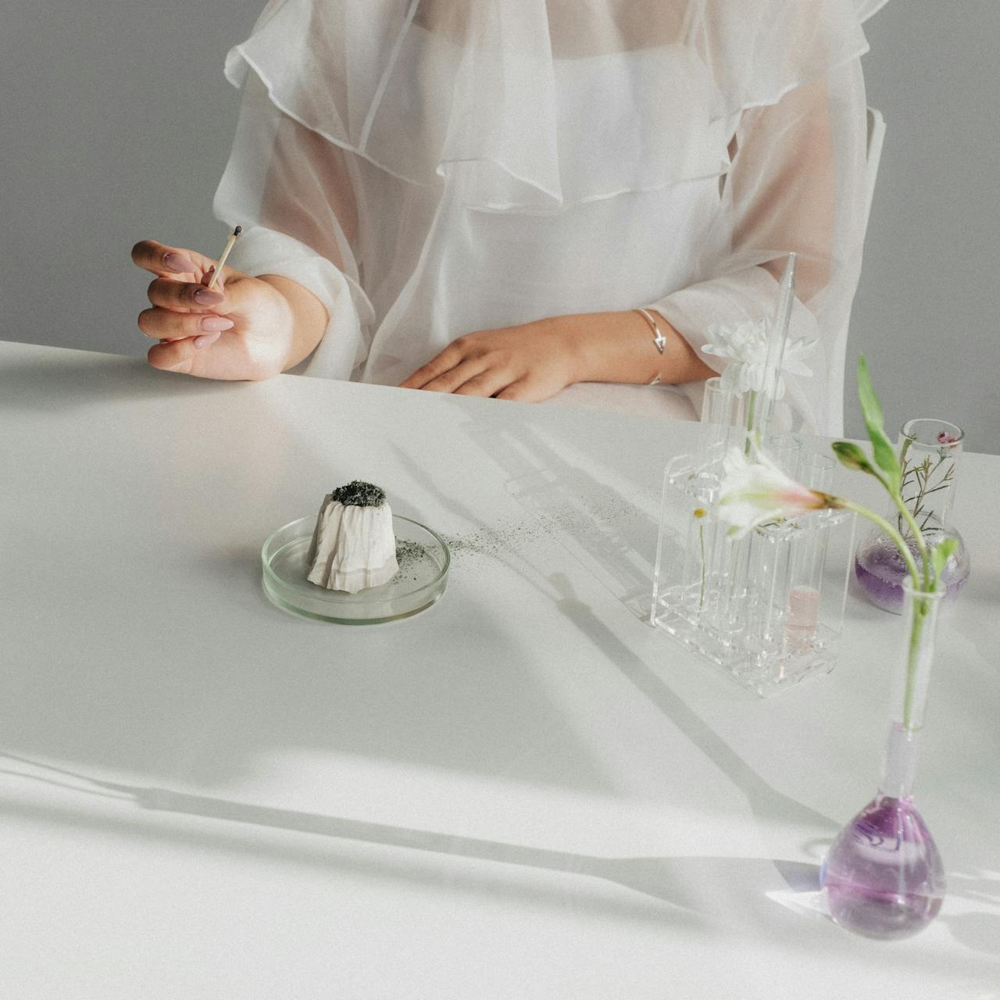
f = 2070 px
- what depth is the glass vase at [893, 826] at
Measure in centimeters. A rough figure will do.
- 83 cm
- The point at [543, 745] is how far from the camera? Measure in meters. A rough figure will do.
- 0.92 m
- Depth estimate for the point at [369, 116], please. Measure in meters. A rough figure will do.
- 1.44 m
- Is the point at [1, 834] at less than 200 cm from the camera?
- yes
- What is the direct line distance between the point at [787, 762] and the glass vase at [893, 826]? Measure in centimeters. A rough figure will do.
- 9 cm
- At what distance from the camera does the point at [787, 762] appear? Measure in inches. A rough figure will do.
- 36 in
